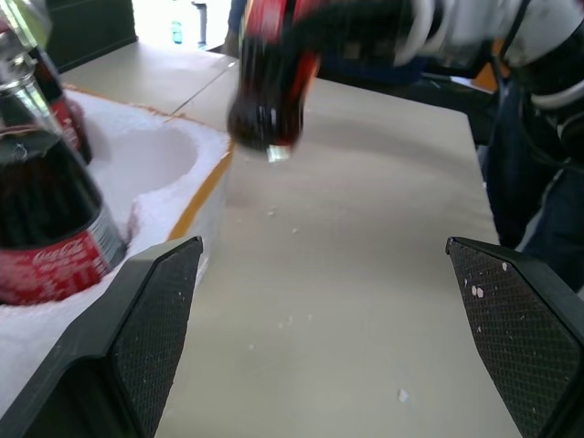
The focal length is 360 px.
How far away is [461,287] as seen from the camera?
0.095 metres

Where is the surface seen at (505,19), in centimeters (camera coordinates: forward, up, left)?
(25.8, 14.5, -15.5)

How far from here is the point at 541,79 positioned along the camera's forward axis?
0.289m

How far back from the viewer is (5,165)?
0.127 metres

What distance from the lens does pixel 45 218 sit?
140 mm

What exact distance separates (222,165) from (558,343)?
194mm

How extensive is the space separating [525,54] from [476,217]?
0.168 meters

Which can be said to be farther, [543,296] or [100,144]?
[100,144]

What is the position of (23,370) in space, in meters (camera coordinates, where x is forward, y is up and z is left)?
(0.125, -0.054, 0.095)

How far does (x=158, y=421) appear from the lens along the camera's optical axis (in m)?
0.071

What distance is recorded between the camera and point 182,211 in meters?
0.187

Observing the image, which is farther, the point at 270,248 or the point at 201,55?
the point at 201,55

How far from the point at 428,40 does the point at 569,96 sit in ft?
0.458

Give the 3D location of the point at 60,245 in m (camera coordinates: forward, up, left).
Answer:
(0.147, -0.011, 0.095)

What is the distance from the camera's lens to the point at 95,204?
0.519ft

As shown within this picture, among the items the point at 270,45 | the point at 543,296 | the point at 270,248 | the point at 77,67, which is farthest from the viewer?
the point at 77,67

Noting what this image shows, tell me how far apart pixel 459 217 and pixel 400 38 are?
0.219 meters

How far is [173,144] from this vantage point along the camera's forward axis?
240 millimetres

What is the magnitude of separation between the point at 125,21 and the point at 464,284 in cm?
68.0

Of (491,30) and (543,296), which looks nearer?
(543,296)

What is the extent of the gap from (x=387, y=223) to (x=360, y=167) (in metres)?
0.096

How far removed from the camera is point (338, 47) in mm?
217

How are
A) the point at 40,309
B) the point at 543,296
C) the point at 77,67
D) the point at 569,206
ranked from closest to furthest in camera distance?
1. the point at 543,296
2. the point at 40,309
3. the point at 77,67
4. the point at 569,206
